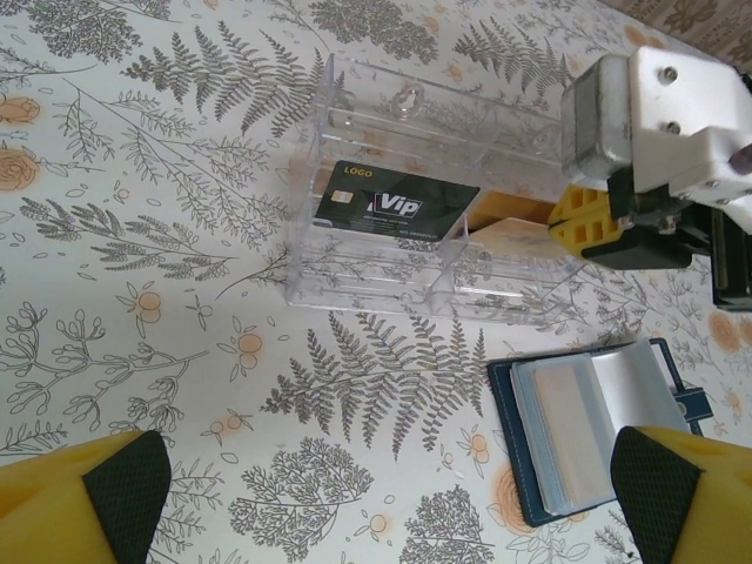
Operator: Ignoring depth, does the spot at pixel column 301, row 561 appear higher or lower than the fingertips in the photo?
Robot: lower
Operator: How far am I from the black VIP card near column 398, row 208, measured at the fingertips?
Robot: roughly 7.6 in
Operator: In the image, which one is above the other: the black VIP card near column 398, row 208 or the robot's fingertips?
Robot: the black VIP card near column 398, row 208
